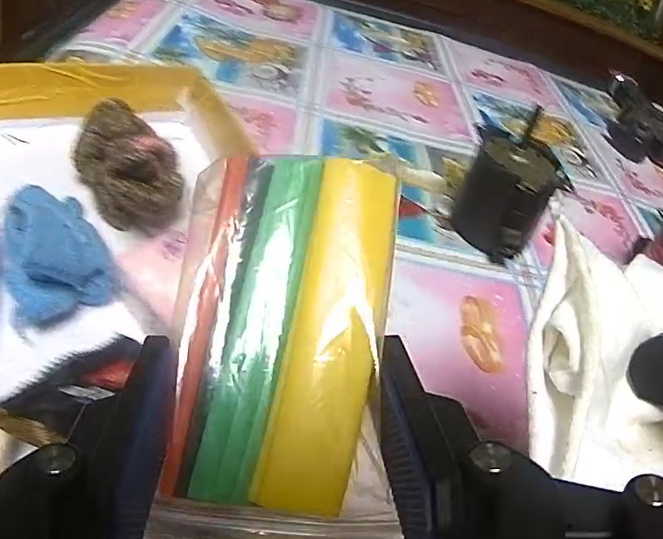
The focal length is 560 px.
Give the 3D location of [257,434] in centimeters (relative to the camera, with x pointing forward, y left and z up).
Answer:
(11.1, 1.5, -3.4)

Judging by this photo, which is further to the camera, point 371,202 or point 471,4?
point 471,4

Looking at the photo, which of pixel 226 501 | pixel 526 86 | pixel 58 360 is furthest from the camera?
pixel 526 86

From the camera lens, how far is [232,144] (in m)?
0.30

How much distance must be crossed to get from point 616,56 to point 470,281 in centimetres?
132.8

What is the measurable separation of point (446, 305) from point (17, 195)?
223 millimetres

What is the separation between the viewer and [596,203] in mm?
448

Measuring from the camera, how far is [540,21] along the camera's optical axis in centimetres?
125.7

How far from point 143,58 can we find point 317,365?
37.7 cm

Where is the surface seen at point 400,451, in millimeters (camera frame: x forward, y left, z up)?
(98, -13, -33)

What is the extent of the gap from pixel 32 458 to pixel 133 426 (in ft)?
0.06

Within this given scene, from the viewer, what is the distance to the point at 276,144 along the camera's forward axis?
37.8 cm

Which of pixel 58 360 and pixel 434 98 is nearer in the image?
pixel 58 360

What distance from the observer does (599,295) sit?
136mm

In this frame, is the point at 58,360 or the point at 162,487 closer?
the point at 162,487

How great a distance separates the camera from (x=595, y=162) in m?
0.51

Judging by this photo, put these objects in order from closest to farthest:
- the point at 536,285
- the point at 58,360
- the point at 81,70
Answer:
the point at 58,360
the point at 81,70
the point at 536,285

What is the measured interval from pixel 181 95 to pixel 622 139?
477 mm

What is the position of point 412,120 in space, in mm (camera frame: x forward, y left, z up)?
(462, -71, 126)

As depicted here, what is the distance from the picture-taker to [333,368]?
11.6 centimetres

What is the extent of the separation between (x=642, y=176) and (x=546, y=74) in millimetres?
233

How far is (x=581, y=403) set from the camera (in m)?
0.13

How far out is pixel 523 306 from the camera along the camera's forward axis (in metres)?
0.32
